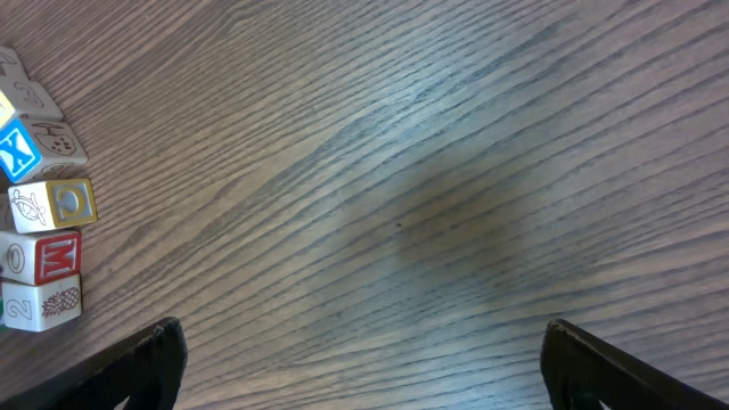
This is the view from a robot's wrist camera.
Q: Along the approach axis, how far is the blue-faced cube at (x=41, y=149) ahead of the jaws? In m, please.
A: 0.141 metres more.
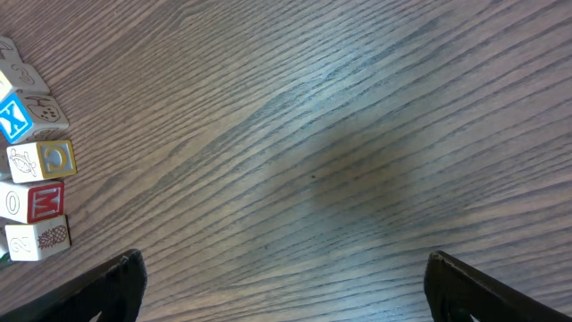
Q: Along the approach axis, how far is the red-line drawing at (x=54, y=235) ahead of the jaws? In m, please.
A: 0.124 metres more.
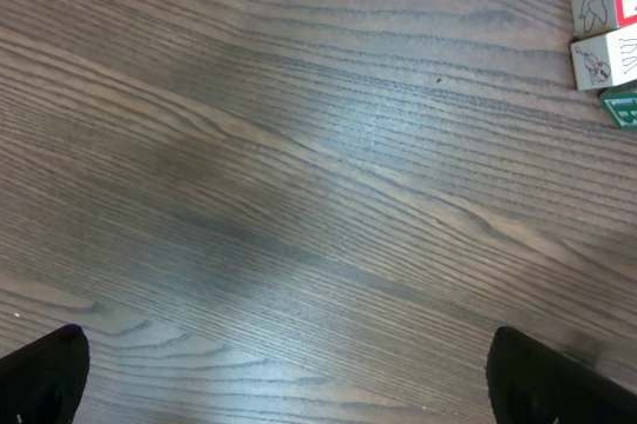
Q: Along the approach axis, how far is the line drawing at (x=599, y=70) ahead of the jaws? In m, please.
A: 0.171 metres more.
